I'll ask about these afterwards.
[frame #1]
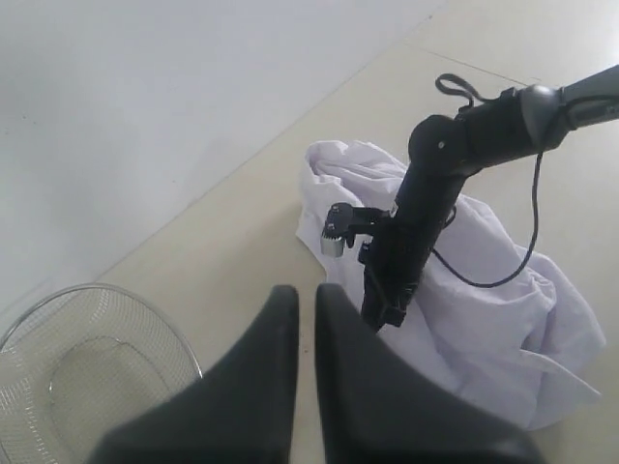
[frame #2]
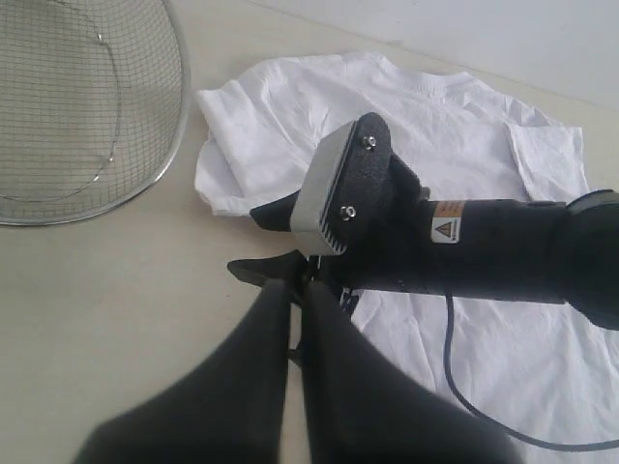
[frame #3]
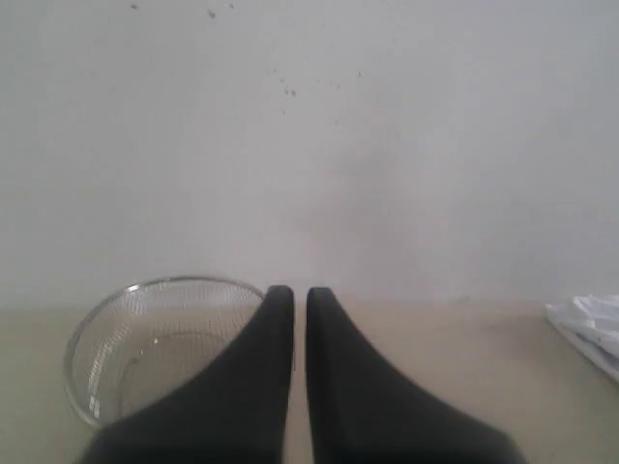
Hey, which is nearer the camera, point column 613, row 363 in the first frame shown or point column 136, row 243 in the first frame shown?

point column 613, row 363 in the first frame shown

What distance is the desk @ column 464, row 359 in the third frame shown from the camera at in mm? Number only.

592

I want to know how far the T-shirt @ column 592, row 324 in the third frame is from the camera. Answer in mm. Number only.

614

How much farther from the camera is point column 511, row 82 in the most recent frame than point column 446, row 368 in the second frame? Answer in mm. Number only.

215

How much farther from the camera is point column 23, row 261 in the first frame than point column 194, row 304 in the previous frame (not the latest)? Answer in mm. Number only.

256

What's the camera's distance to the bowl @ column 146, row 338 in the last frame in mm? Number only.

578

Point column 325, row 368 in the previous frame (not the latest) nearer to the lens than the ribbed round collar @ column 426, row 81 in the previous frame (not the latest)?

yes

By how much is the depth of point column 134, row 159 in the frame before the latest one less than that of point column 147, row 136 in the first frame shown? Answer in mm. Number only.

257

